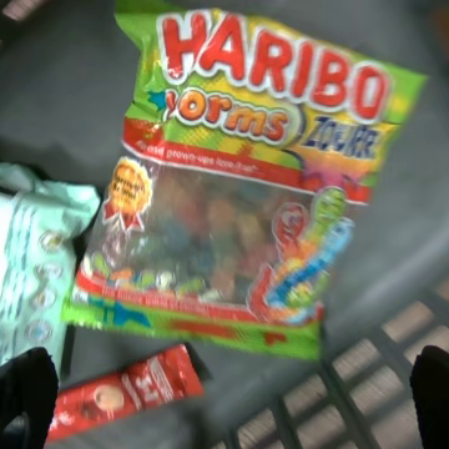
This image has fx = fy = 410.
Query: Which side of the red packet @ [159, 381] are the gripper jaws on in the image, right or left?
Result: Right.
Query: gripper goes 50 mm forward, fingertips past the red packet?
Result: No.
